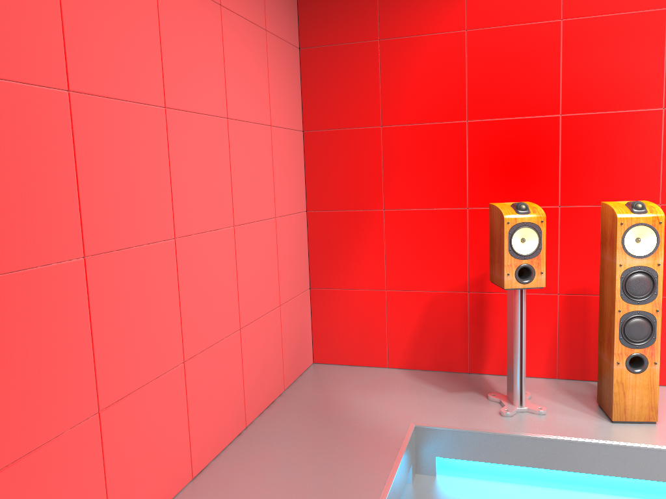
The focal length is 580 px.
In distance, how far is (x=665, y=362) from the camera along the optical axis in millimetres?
3157

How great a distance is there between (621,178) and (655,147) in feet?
0.73

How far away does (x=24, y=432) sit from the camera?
156 centimetres

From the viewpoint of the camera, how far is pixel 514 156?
3246 millimetres

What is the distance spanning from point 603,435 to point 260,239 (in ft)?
6.18

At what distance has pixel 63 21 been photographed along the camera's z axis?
169 cm

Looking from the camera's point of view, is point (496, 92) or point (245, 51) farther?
point (496, 92)

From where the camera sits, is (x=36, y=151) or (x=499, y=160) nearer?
(x=36, y=151)

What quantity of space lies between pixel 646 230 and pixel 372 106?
1.64 metres

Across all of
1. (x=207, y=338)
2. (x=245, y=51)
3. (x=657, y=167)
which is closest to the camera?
(x=207, y=338)

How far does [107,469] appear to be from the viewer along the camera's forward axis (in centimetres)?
188

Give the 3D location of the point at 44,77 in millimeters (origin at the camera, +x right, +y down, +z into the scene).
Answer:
(-812, -484, 1623)

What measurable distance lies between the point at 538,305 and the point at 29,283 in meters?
2.67

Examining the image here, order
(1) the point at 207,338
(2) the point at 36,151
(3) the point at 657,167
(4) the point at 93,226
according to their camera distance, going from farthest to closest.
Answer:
(3) the point at 657,167
(1) the point at 207,338
(4) the point at 93,226
(2) the point at 36,151

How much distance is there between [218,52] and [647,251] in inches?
84.1

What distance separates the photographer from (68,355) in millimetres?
1712

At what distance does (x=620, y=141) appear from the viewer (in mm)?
3077

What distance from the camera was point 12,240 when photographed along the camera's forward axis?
4.98ft

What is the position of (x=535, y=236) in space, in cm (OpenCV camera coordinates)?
(97, -6, 277)

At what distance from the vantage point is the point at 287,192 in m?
3.36

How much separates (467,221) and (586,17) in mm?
1241

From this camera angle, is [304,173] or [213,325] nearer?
[213,325]

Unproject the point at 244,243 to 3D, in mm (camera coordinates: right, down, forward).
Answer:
(-434, -30, 2822)
